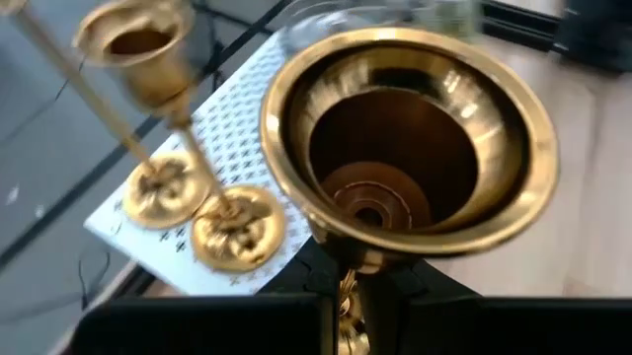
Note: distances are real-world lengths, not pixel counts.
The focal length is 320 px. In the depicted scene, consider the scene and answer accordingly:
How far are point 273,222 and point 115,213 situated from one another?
0.123m

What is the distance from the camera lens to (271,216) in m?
0.225

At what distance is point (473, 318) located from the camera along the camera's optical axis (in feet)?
0.118

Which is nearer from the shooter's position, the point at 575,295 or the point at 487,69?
the point at 487,69

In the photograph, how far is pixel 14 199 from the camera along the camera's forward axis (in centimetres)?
134.8

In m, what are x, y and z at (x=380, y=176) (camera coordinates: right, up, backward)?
(0.019, 0.001, -0.099)

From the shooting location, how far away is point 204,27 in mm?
1449

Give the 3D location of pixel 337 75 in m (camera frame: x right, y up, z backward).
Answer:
(0.005, 0.027, -0.081)

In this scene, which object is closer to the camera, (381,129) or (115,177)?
(381,129)

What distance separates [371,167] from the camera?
99mm

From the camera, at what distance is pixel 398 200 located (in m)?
0.098

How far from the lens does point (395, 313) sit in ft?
0.203

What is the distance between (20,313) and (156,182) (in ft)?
4.454

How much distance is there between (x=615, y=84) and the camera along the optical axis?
48.6 cm

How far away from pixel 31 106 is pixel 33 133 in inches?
7.78

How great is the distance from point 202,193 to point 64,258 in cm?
135.0

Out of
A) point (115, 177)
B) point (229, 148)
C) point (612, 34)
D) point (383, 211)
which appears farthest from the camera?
point (115, 177)
